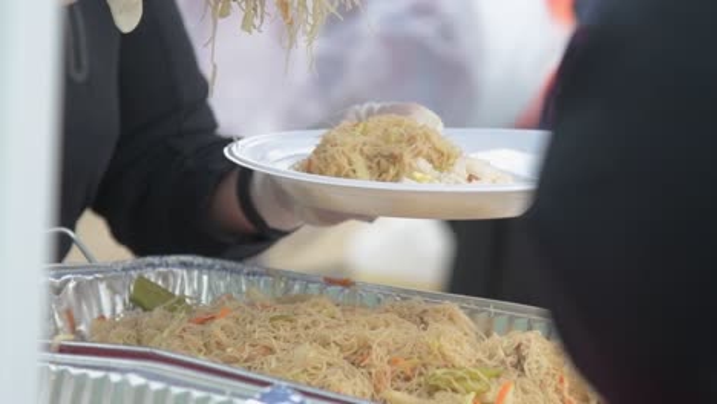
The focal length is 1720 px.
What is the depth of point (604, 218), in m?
0.878
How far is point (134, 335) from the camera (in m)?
1.338
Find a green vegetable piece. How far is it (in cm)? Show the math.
Position in the image: (461, 380)
Edges: (426, 381), (500, 374)
Size in the image = sqrt((500 - 426)**2 + (381 - 374)**2) = 74 px
Actual size ~ 5.4 cm
Distance from the camera = focal length * actual size / size in the image = 1720 * 5.4 / 74 = 125.5 cm
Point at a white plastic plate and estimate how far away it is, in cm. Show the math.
Position in the image: (406, 196)
Edges: (225, 153), (535, 181)
Size in the image = sqrt((535 - 225)**2 + (181 - 153)**2) = 311 px
Actual size ~ 24.0 cm
Distance from the camera = focal length * actual size / size in the image = 1720 * 24.0 / 311 = 132.7 cm
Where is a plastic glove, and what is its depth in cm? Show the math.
Position in the image: (299, 215)
Edges: (265, 221), (419, 104)
Size in the image = sqrt((419 - 265)**2 + (221 - 104)**2) = 193 px
Actual size ~ 17.7 cm
Distance from the camera = focal length * actual size / size in the image = 1720 * 17.7 / 193 = 157.7 cm
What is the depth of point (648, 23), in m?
0.866
